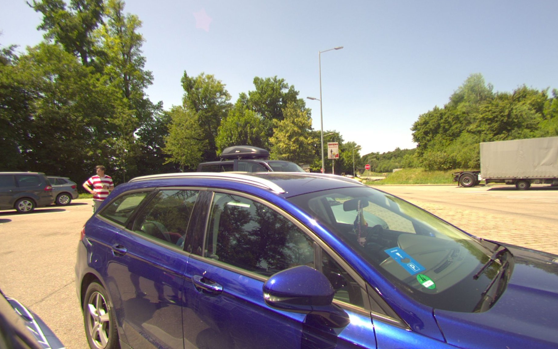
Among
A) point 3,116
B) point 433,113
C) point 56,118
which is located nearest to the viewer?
point 3,116

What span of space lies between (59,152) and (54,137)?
1.66 meters

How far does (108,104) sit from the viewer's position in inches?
1152

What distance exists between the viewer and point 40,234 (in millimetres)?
8082

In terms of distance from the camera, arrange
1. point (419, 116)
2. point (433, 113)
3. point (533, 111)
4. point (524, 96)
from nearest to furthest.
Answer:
point (533, 111) < point (524, 96) < point (433, 113) < point (419, 116)

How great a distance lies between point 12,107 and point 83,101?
532 centimetres

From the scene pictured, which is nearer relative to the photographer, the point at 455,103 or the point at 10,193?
the point at 10,193

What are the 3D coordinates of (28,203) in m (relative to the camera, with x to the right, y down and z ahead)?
(-10.44, 1.18, 12.60)

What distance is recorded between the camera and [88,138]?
25582mm

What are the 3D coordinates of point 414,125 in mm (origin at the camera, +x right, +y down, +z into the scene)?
(22055, -7803, 49579)

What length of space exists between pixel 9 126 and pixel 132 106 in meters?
12.3

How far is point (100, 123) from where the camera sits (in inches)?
1027

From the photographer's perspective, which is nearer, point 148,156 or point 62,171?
point 62,171

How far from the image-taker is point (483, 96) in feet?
138

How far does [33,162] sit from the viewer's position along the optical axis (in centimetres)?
2399

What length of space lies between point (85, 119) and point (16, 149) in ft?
16.8

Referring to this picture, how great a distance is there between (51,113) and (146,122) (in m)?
16.2

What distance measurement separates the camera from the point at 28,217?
38.1 feet

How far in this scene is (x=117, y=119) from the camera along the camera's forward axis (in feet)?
91.2

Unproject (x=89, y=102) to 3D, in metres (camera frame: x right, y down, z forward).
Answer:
(-19.05, -7.07, 30.26)

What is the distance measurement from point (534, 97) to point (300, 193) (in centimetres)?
4967

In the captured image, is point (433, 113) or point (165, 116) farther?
point (433, 113)

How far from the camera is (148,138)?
37103 millimetres
